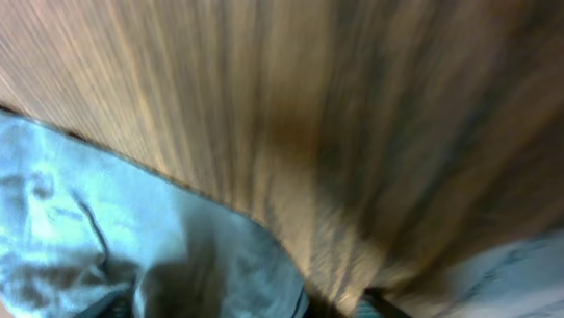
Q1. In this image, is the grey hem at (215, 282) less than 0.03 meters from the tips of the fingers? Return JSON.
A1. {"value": true}

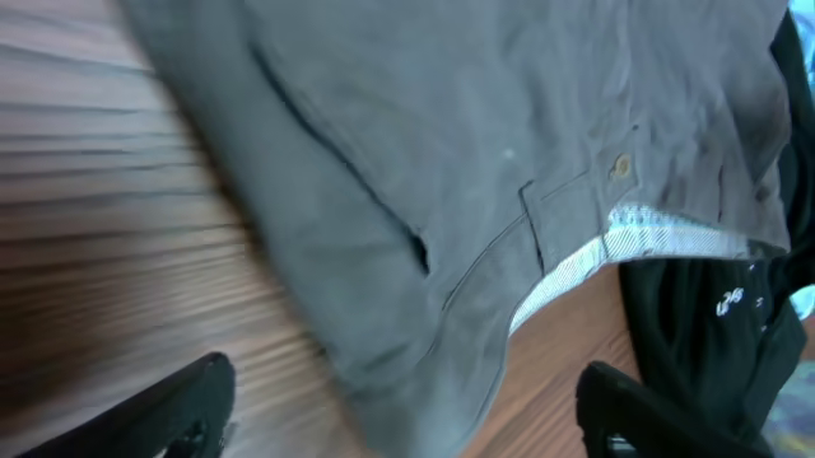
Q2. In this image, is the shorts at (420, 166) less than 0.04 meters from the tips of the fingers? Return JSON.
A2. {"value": false}

